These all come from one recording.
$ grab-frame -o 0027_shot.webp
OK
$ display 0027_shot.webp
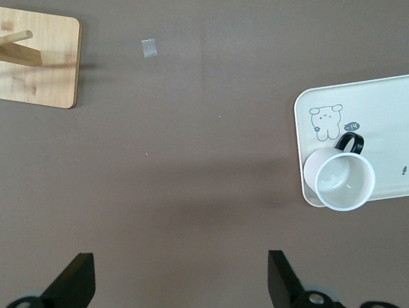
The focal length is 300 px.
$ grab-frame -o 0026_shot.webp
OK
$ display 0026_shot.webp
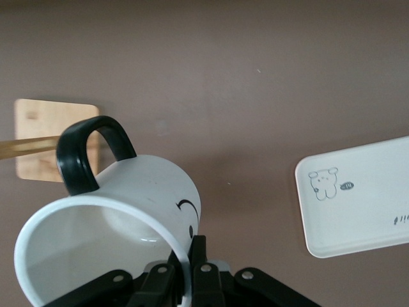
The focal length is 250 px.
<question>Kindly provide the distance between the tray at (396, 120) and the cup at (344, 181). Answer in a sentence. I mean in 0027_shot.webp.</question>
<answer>The direct distance between the tray at (396, 120) and the cup at (344, 181) works out to 144 millimetres.</answer>
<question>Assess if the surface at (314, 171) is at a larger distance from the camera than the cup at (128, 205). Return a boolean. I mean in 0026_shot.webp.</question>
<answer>True</answer>
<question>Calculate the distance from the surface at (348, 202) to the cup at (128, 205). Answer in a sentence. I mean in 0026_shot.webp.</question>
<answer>Taking depth into account, the surface at (348, 202) and the cup at (128, 205) are 515 millimetres apart.</answer>
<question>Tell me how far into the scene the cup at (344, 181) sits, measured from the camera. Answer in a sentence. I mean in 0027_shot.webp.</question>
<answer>The distance between the lens and the cup at (344, 181) is 551 millimetres.</answer>
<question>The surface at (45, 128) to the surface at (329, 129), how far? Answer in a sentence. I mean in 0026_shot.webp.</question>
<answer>The vector from the surface at (45, 128) to the surface at (329, 129) has a length of 563 millimetres.</answer>
